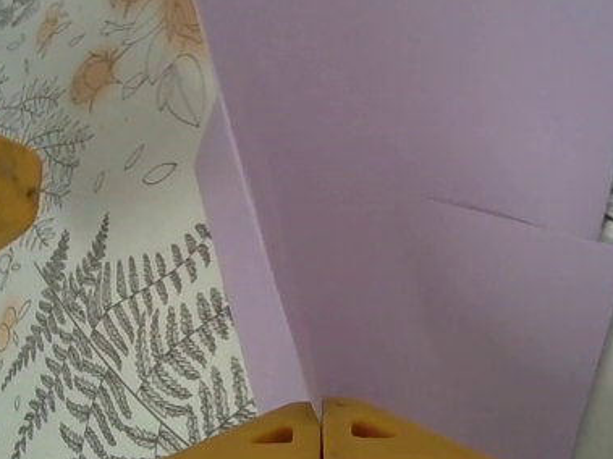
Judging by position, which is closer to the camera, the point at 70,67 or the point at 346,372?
the point at 346,372

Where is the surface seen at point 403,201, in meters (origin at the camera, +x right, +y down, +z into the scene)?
(0.017, -0.005, 0.114)

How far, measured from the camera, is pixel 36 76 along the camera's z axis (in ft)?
0.737

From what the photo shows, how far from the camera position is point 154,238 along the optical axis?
16.2cm

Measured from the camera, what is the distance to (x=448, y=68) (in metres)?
0.116

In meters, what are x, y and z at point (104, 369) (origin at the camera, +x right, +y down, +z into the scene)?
(-0.051, 0.035, 0.162)

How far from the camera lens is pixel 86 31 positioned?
21.1 centimetres

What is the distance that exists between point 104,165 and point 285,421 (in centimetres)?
12.2

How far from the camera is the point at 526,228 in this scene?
0.102 m

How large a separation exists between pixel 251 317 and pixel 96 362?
5.4 centimetres

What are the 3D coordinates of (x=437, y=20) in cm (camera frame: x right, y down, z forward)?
(2.5, -4.0, 11.9)

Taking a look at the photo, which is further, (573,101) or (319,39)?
(319,39)

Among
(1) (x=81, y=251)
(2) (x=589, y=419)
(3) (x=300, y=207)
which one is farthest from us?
(1) (x=81, y=251)

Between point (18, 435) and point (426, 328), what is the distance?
128 millimetres

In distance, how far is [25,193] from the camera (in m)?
0.123

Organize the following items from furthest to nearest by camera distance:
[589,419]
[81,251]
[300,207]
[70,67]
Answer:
1. [70,67]
2. [81,251]
3. [300,207]
4. [589,419]

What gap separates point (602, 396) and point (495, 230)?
0.030 m

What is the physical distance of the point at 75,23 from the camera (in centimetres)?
21.7

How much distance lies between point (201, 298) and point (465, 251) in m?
0.066

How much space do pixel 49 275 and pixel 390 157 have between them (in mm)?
118

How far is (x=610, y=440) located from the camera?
90 mm

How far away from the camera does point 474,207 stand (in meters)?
0.108

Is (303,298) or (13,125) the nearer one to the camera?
(303,298)
